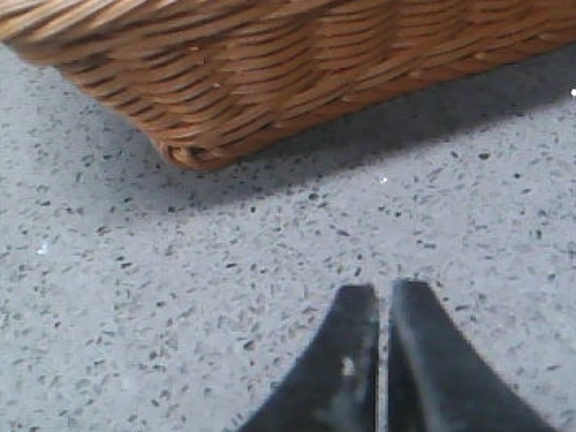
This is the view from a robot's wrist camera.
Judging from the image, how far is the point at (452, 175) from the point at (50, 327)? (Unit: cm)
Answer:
roughly 10.1 centimetres
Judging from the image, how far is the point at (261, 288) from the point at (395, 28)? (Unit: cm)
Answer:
roughly 7.3 centimetres
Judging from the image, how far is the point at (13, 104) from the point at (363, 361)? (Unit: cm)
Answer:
roughly 20.5 centimetres
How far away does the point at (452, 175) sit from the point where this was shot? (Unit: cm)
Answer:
roughly 19.8 centimetres
